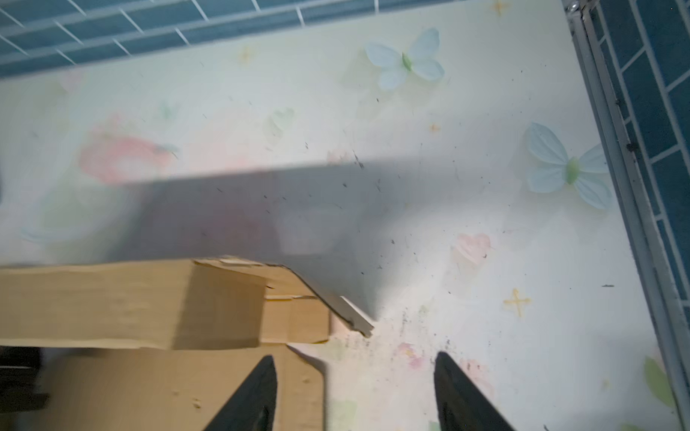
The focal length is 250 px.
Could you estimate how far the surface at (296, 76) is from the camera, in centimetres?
Depth: 38.9 centimetres.
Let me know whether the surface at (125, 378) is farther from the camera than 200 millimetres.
yes
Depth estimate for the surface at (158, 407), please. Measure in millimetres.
Close to 296 millimetres.
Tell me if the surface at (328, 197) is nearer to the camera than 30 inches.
yes
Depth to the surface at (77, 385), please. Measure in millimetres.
Roughly 321 millimetres.
